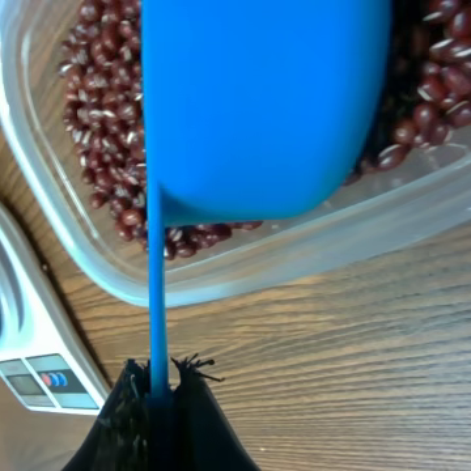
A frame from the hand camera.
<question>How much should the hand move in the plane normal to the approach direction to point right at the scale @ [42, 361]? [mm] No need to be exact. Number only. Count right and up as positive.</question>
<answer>(-108, -166)</answer>
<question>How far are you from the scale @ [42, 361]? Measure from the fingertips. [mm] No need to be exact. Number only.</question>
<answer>280</answer>
